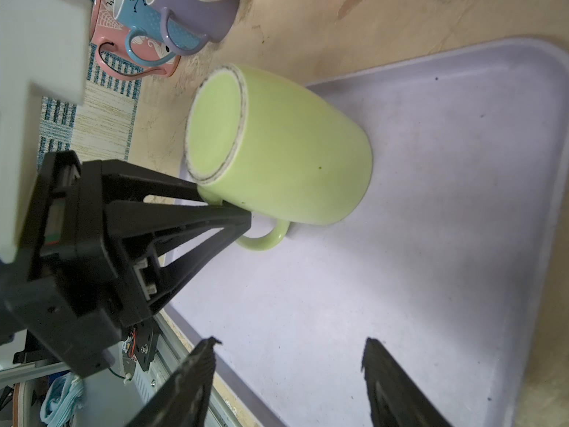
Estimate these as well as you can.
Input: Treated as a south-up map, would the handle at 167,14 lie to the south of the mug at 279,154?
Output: yes
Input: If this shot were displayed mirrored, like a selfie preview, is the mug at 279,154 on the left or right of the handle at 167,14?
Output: left
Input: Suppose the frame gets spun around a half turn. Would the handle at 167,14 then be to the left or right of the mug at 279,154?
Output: right
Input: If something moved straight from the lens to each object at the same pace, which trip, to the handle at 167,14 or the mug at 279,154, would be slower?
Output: the handle
